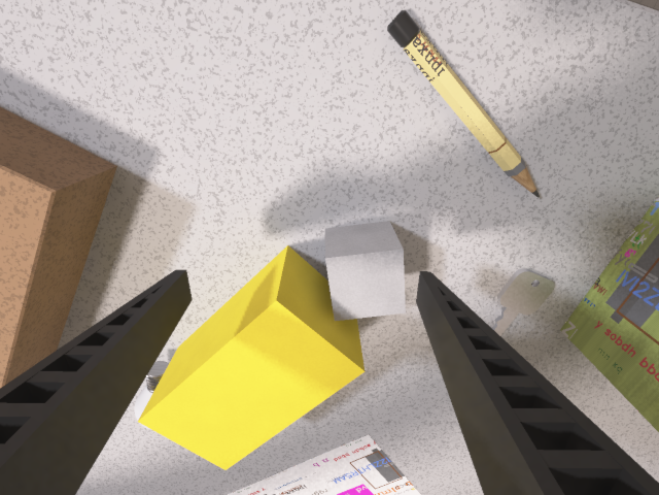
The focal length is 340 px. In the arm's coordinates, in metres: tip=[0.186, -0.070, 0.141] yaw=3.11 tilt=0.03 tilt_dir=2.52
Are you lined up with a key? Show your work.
Key: at (521, 296)
Spot straight below the gripper: (308, 235)
Error right in the picture ≈ 0.110 m
Error up in the picture ≈ -0.035 m
Picture right, in the arm's axes = (cos(yaw), sin(yaw)) = (cos(3.11), sin(3.11)) = (-1.000, 0.032)
Picture up, in the arm's axes = (-sin(yaw), cos(yaw)) = (-0.032, -1.000)
Move = error right × picture right + error up × picture up = 0.110 × (-1.000, 0.032) + (-0.035) × (-0.032, -1.000) = (-0.109, 0.039) m
New position = tip + move = (0.186, -0.070) + (-0.109, 0.039) = (0.077, -0.031) m
Length of the move = √((-0.109)² + 0.039²) = 0.116 m
Lined up (within 0.02 m)? 0.116 ≥ 0.02, so no
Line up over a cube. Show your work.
Cube: at (365, 270)
Spot straight below the gripper: (308, 235)
Error right in the picture ≈ 0.024 m
Error up in the picture ≈ -0.002 m
Picture right, in the arm's axes = (cos(yaw), sin(yaw)) = (cos(3.11), sin(3.11)) = (-1.000, 0.032)
Picture up, in the arm's axes = (-sin(yaw), cos(yaw)) = (-0.032, -1.000)
Move = error right × picture right + error up × picture up = 0.024 × (-1.000, 0.032) + (-0.002) × (-0.032, -1.000) = (-0.024, 0.003) m
New position = tip + move = (0.186, -0.070) + (-0.024, 0.003) = (0.162, -0.067) m
Length of the move = √((-0.024)² + 0.003²) = 0.024 m
Lined up already (within 0.02 m)? 0.024 ≥ 0.02, so no
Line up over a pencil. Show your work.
Pencil: at (458, 98)
Spot straight below the gripper: (308, 235)
Error right in the picture ≈ 0.060 m
Error up in the picture ≈ 0.061 m
Picture right, in the arm's axes = (cos(yaw), sin(yaw)) = (cos(3.11), sin(3.11)) = (-1.000, 0.032)
Picture up, in the arm's axes = (-sin(yaw), cos(yaw)) = (-0.032, -1.000)
Move = error right × picture right + error up × picture up = 0.060 × (-1.000, 0.032) + 0.061 × (-0.032, -1.000) = (-0.062, -0.059) m
New position = tip + move = (0.186, -0.070) + (-0.062, -0.059) = (0.124, -0.129) m
Length of the move = √((-0.062)² + (-0.059)²) = 0.086 m
Lined up already (within 0.02 m)? 0.086 ≥ 0.02, so no
